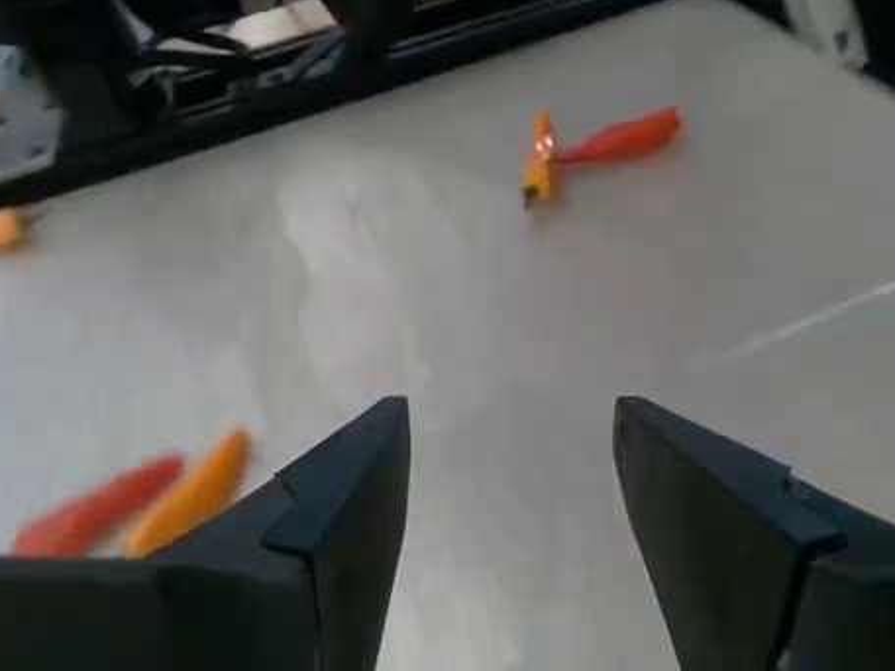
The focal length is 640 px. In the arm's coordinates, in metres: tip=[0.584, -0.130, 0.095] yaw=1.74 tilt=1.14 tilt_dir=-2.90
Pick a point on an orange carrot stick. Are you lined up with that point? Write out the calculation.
Orange carrot stick: at (195, 501)
Going straight down, the gripper lands at: (552, 612)
Offset right in the image ~ -0.106 m
Offset up in the image ~ 0.036 m
Image right, in the arm's axes = (cos(yaw), sin(yaw)) = (cos(1.74), sin(1.74)) = (-0.168, 0.986)
Image up, in the arm's axes = (-sin(yaw), cos(yaw)) = (-0.986, -0.168)
Move = offset right * image right + offset up * image up = -0.106 * (-0.168, 0.986) + 0.036 * (-0.986, -0.168) = (-0.018, -0.111) m
Target = tip + move = (0.584, -0.130) + (-0.018, -0.111) = (0.566, -0.241) m
Length of the move = sqrt((-0.018)**2 + (-0.111)**2) = 0.112 m
Lined up (within 0.02 m)? 0.112 >= 0.02, so no
